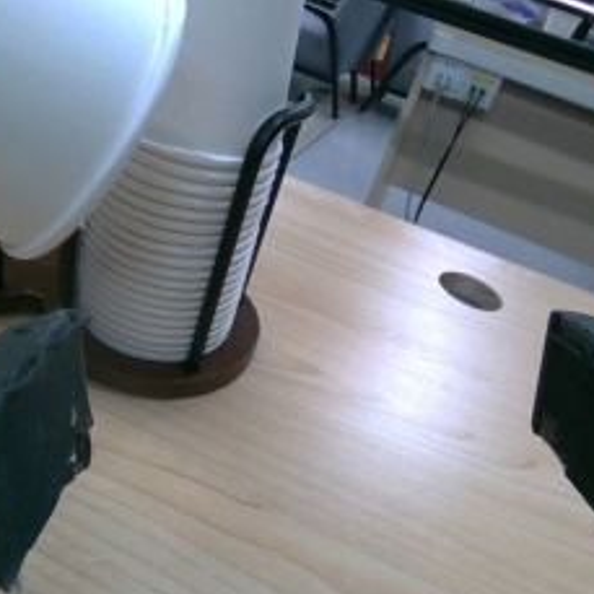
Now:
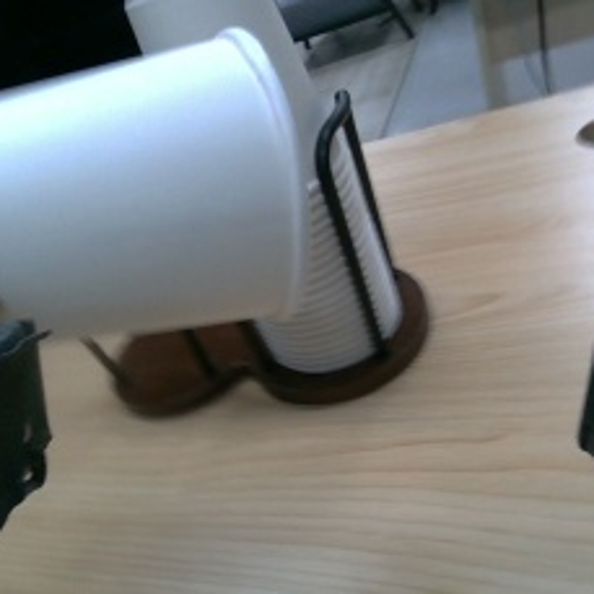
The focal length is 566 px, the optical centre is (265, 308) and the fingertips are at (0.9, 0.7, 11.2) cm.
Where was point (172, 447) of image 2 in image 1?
out of view
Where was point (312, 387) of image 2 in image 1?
[101, 361]
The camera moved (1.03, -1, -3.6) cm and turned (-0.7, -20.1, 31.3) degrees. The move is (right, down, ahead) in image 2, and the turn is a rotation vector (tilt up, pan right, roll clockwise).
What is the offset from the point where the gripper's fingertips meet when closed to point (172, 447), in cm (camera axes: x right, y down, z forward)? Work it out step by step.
Match in image 1: out of view, so can't triangulate
Depth ≈ 31.0 cm
Right of the camera = (x - centre x) × depth / focal length = (172 - 265) × 31.0 / 566 = -5.1 cm
Down from the camera = (y - centre y) × depth / focal length = (447 - 308) × 31.0 / 566 = 7.6 cm
Offset = (right, down, depth) - fingertips = (-5.1, 7.6, 31.0) - (0.9, 0.7, 11.2) = (-6.0, 6.9, 19.8) cm
Between the fingers? no
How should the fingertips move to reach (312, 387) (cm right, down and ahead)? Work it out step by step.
Match in image 1: (101, 361)
Lens distortion: small
With the camera's turn undone = (101, 361) rotated by (0.7, 20.1, -31.3) degrees = (342, 376)
Disparity in x = 342 - 312 = 30 px
Pixels from centre = 342 - 265 = 77 px
Depth = (focal length × move right - pixels from centre × move ahead) / disparity = (566 × 1.03 - 77 × (-3.6)) / 30 = (582.98 - (-277.2)) / 30 = 860.18 / 30 = 28.7 cm
Right of the camera = (x - centre x) × depth / focal length = (312 - 265) × 28.7 / 566 = 2.4 cm
Down from the camera = (y - centre y) × depth / focal length = (387 - 308) × 28.7 / 566 = 4.0 cm
Offset = (right, down, depth) - fingertips = (2.4, 4.0, 28.7) - (0.9, 0.7, 11.2) = (1.5, 3.3, 17.5) cm
Between the fingers? no
